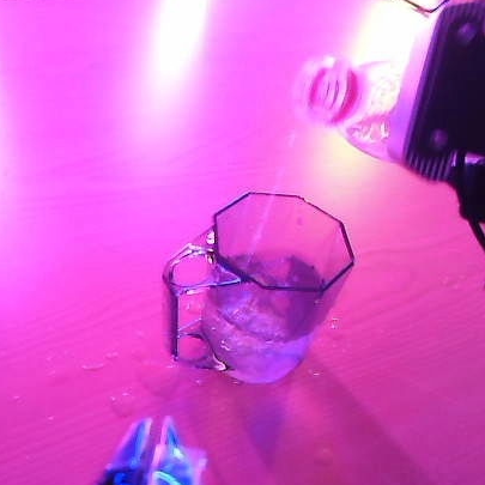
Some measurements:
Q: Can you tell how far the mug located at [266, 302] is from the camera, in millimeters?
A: 284 mm.
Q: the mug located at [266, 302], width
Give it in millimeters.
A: 86 mm.
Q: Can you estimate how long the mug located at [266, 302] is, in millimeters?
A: 121 mm.
